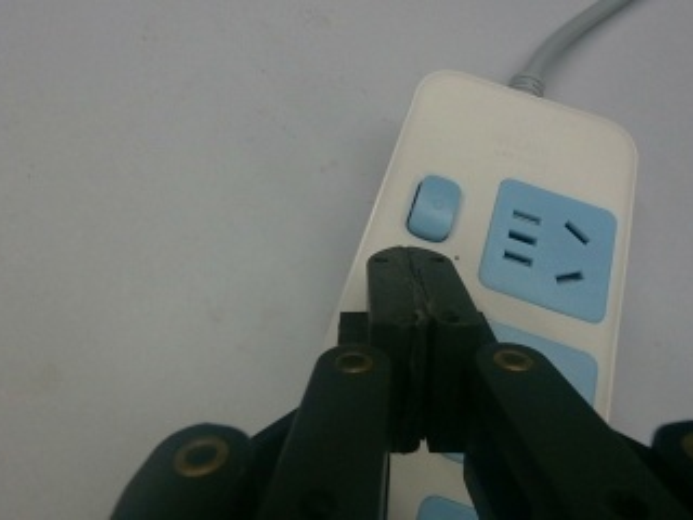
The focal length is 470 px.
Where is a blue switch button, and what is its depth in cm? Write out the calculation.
Pixel: (436, 206)
Edges: (415, 202), (456, 216)
Size in pixels = sqrt((456 - 415)^2 + (216 - 202)^2) = 43 px
True size: about 1.1 cm
Distance = focal length * true size / size in pixels = 470 * 1.1 / 43 = 12.0 cm
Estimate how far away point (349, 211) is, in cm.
15.8
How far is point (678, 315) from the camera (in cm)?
15.4
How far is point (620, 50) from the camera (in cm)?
19.5
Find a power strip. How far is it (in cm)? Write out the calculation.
Pixel: (507, 187)
Edges: (376, 204), (624, 267)
Size in pixels = sqrt((624 - 376)^2 + (267 - 204)^2) = 256 px
True size: about 6.9 cm
Distance = focal length * true size / size in pixels = 470 * 6.9 / 256 = 12.7 cm
